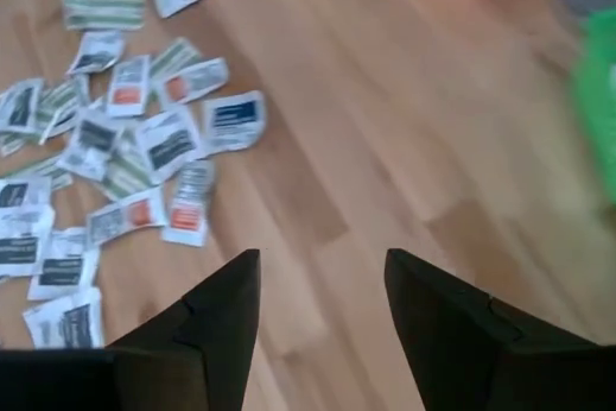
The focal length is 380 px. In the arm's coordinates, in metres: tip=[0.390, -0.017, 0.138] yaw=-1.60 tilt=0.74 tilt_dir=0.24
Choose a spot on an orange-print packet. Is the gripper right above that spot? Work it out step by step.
Orange-print packet: pixel (133, 214)
Going straight down, the gripper lands at: (361, 301)
Offset right in the picture ≈ -0.167 m
Offset up in the picture ≈ 0.065 m
Picture right, in the arm's axes = (cos(yaw), sin(yaw)) = (cos(-1.60), sin(-1.60)) = (-0.029, -1.000)
Picture up, in the arm's axes = (-sin(yaw), cos(yaw)) = (1.000, -0.029)
Move = offset right × picture right + offset up × picture up = -0.167 × (-0.029, -1.000) + 0.065 × (1.000, -0.029) = (0.070, 0.165) m
Target = tip + move = (0.390, -0.017) + (0.070, 0.165) = (0.460, 0.148) m
Length of the move = √(0.070² + 0.165²) = 0.179 m
Lined up (within 0.02 m)? 0.179 ≥ 0.02, so no
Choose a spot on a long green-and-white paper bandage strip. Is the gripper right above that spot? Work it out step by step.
Long green-and-white paper bandage strip: pixel (93, 12)
Going straight down, the gripper lands at: (361, 301)
Offset right in the picture ≈ -0.237 m
Offset up in the picture ≈ 0.267 m
Picture right, in the arm's axes = (cos(yaw), sin(yaw)) = (cos(-1.60), sin(-1.60)) = (-0.029, -1.000)
Picture up, in the arm's axes = (-sin(yaw), cos(yaw)) = (1.000, -0.029)
Move = offset right × picture right + offset up × picture up = -0.237 × (-0.029, -1.000) + 0.267 × (1.000, -0.029) = (0.274, 0.229) m
Target = tip + move = (0.390, -0.017) + (0.274, 0.229) = (0.664, 0.212) m
Length of the move = √(0.274² + 0.229²) = 0.357 m
Lined up (within 0.02 m)? 0.357 ≥ 0.02, so no
